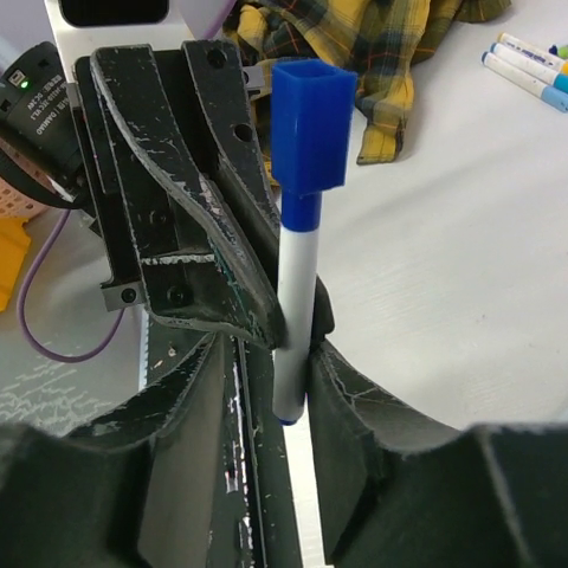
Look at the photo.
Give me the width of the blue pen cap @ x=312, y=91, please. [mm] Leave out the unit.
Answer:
15
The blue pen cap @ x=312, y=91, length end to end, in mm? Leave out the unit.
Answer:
24
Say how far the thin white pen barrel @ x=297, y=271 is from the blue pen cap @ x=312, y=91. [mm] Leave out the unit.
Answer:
41
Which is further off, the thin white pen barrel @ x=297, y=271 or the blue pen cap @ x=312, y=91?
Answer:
thin white pen barrel
